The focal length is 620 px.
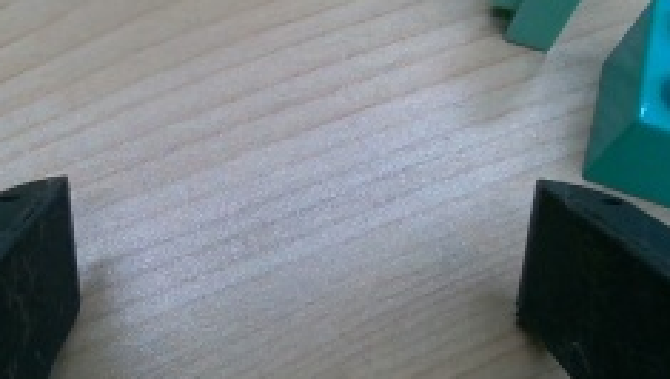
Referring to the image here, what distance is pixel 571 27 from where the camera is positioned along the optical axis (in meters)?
0.143

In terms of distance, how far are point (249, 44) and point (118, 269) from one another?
0.056 m

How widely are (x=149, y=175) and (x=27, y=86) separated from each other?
0.109 feet

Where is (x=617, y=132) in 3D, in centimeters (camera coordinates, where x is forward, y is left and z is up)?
(11.4, -4.8, 1.0)

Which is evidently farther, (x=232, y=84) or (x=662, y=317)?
(x=232, y=84)

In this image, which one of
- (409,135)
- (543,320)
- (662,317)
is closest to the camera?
(662,317)

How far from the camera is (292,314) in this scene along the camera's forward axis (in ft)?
0.340

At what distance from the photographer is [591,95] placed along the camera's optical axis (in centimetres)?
13.5

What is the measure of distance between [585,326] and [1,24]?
12.2 cm

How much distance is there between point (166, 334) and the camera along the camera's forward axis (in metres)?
0.099

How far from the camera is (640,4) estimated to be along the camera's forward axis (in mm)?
150

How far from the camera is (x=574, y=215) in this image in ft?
0.277

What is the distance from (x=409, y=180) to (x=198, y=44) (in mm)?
52

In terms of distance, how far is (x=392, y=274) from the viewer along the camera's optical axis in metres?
0.110

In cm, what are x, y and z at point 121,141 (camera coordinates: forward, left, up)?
(11.4, 4.1, 0.9)

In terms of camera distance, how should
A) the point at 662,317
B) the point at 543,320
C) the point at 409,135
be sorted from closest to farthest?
the point at 662,317 < the point at 543,320 < the point at 409,135

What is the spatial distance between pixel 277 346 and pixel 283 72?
0.056 metres

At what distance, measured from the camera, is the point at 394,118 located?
126mm

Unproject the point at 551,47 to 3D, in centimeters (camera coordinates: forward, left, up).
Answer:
(13.7, -4.4, 3.0)

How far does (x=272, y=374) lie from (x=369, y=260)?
0.026m

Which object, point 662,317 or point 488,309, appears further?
point 488,309

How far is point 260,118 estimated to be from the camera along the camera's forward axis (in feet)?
0.397

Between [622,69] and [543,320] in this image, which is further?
[622,69]
